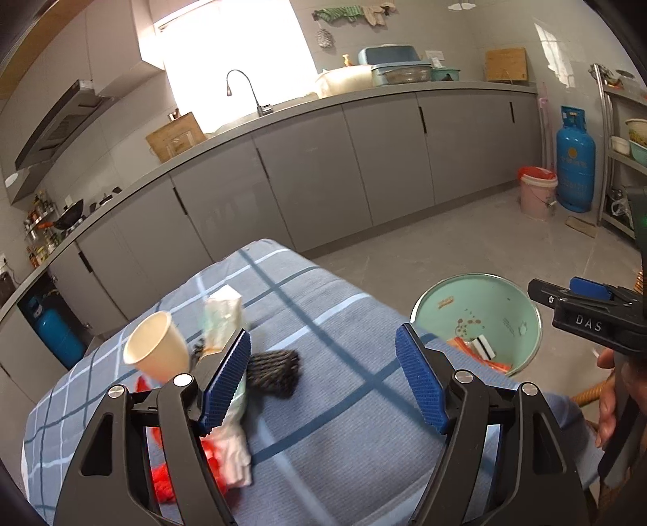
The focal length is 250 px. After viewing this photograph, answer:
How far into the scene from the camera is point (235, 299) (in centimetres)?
24.1

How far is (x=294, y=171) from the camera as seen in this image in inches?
42.61

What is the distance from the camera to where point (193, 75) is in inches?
44.03

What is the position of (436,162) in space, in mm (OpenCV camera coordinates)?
(629, -559, 1172)

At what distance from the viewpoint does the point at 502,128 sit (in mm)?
1110

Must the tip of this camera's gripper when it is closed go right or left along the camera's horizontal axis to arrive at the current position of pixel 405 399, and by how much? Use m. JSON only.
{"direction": "right", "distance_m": 0.069}

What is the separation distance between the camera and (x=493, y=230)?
1.081 meters

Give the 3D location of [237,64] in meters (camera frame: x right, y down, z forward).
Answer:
(-0.535, -1.291, 1.157)

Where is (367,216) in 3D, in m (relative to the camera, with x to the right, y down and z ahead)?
(0.243, -0.254, 1.270)

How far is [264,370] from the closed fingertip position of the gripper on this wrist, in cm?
11.4

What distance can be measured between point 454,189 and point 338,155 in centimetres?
73.5

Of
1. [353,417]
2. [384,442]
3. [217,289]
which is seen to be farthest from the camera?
[217,289]

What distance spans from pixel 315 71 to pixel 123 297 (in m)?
1.898

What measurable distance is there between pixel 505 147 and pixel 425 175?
2.380ft

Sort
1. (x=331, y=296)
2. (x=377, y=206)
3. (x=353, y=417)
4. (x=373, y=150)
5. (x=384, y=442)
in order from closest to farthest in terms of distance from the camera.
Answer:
(x=384, y=442)
(x=353, y=417)
(x=331, y=296)
(x=373, y=150)
(x=377, y=206)

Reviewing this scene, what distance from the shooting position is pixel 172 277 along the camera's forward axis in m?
1.208

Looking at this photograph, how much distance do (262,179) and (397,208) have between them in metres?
0.715

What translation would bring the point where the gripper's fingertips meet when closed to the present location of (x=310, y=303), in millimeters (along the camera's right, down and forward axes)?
(-12, 12, 181)

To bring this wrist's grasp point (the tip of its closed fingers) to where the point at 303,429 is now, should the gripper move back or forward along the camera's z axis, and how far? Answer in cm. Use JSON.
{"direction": "forward", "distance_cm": 4.7}

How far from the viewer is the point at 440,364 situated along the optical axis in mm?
79

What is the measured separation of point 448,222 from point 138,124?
6.920ft

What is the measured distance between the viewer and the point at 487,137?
3.710 ft

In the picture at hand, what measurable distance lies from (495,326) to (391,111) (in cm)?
105.0

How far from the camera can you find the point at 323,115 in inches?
38.19

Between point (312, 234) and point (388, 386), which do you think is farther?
point (312, 234)

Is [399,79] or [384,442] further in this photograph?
[399,79]

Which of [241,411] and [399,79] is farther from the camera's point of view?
[399,79]
